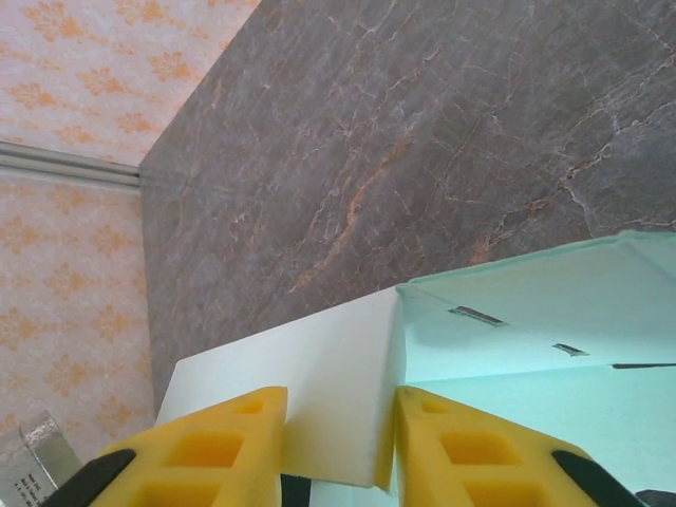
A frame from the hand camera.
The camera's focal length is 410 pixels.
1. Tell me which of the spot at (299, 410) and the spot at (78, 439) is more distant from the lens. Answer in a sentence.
The spot at (78, 439) lies farther out.
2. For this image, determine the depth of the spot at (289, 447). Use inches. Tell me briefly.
Looks like 3.5 inches.
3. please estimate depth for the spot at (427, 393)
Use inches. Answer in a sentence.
The depth is 3.4 inches.
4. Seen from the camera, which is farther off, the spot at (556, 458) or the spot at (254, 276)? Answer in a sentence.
It's the spot at (254, 276).
